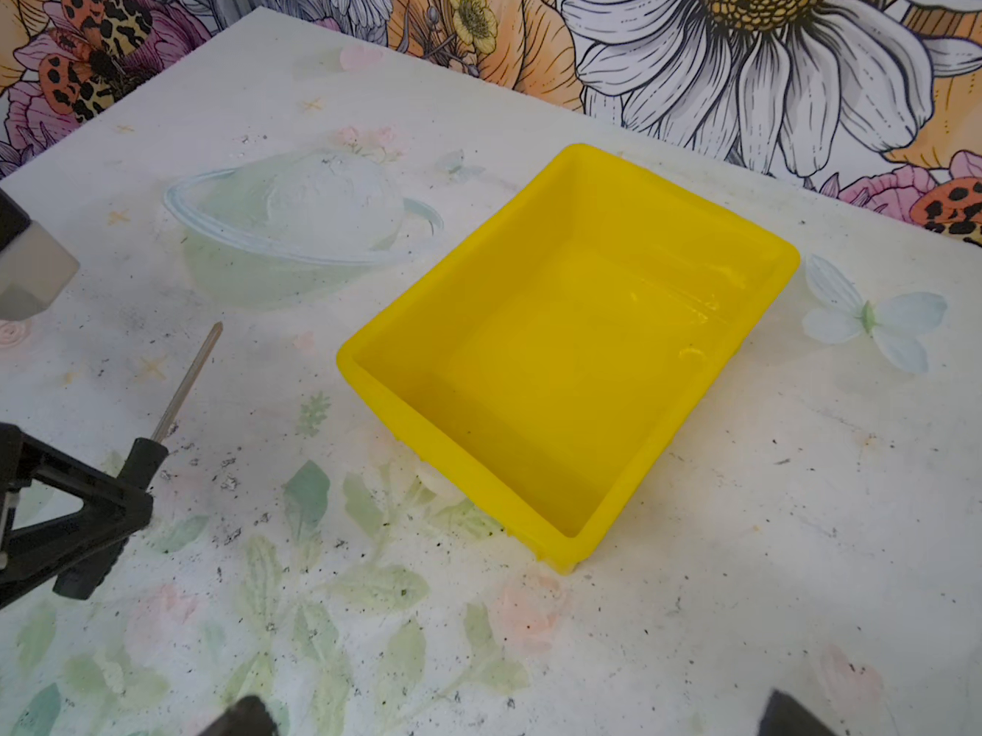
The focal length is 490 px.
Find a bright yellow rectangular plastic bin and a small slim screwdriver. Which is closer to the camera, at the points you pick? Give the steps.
Bright yellow rectangular plastic bin: pixel (538, 366), depth ≈ 35.4 cm
Small slim screwdriver: pixel (77, 581), depth ≈ 22.2 cm
Comparison: 22.2 < 35.4
Closer to the camera: small slim screwdriver
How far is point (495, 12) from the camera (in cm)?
49.8
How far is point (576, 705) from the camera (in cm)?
26.6
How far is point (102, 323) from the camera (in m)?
0.39
